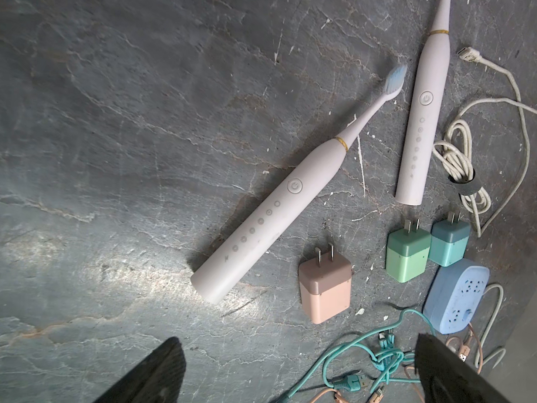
Which side of the image centre is crowded by the green adapter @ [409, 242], right or left?
Right.

Starting from the centre of the picture, which direction leads toward the pale blue power strip, right or left?
Right.

Relative to the pale blue power strip, is steering to the left a move toward or away from it?
Away from.

